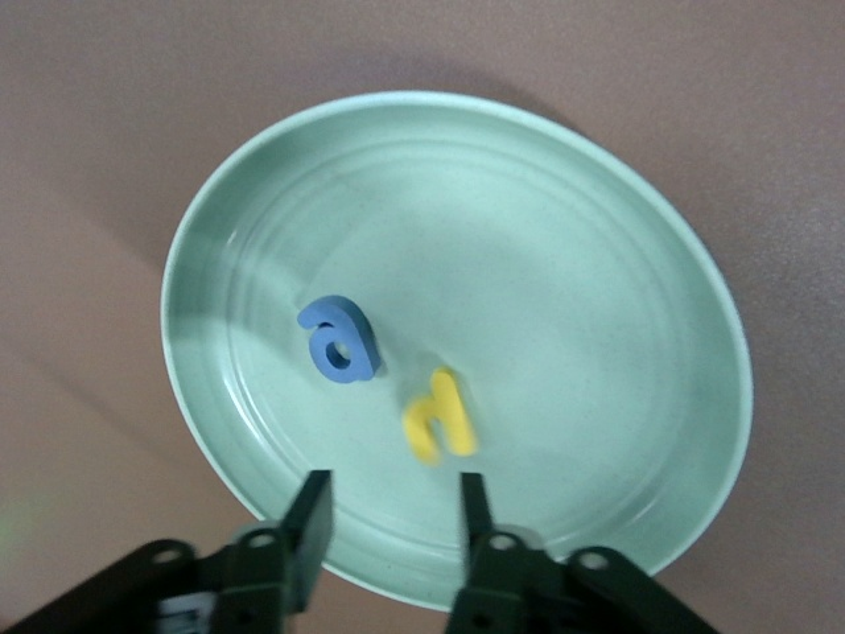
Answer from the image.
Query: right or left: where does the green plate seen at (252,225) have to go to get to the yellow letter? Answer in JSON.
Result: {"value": "right"}
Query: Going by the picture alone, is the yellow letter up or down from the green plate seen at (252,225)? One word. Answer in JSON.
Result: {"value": "down"}
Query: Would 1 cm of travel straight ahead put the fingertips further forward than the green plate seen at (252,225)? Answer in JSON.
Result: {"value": false}
